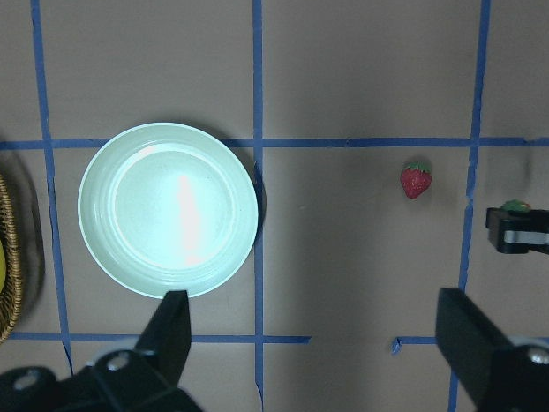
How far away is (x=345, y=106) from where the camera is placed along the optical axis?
449 millimetres

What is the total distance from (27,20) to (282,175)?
1.054 ft

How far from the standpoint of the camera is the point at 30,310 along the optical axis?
50.9 cm

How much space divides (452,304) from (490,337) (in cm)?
2.1

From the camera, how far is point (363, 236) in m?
0.475

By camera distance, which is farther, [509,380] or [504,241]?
[504,241]

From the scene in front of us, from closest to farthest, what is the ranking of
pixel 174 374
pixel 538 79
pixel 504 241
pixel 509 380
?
pixel 509 380
pixel 174 374
pixel 504 241
pixel 538 79

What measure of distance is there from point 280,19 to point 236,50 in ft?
0.186

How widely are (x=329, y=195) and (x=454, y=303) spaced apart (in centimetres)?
33.9

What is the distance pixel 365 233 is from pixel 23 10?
447 mm

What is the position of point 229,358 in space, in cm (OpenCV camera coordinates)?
(-5.5, 18.8, 51.0)

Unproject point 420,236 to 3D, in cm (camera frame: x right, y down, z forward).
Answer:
(16.8, 3.6, 47.2)

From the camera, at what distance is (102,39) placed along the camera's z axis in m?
0.446

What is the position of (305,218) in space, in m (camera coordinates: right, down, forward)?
(0.036, 0.014, 0.473)

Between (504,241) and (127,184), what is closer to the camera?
(504,241)

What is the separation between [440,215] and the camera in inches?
18.38

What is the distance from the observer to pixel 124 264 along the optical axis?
18.89 inches

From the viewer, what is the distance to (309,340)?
1.647ft

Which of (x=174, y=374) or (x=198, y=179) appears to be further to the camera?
(x=198, y=179)

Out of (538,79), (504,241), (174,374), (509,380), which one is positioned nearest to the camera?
(509,380)

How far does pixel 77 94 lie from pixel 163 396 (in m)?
0.453

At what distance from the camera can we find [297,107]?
451 mm

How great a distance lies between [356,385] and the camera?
51.1 cm
